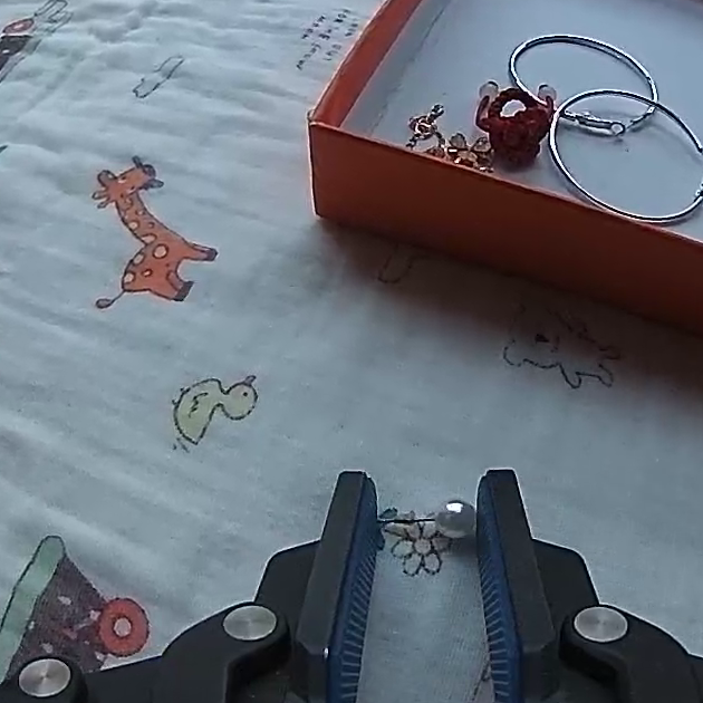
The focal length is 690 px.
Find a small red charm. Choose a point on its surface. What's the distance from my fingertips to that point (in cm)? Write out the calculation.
Where the fingertips would meet: at (430, 492), depth ≈ 13.1 cm
Small red charm: at (519, 133), depth ≈ 17.8 cm
Ahead = object depth - fingertip depth = 17.8 - 13.1 = 4.7 cm
Right of the fingertips ≈ 2.4 cm
Down from the fingertips ≈ -8.3 cm
Straight-line distance = sqrt(ahead^2 + right^2 + down^2) = sqrt(4.7^2 + 2.4^2 + (-8.3)^2) = 9.8 cm
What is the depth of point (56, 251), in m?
0.155
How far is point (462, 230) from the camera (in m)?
0.154
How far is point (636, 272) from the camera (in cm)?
14.7
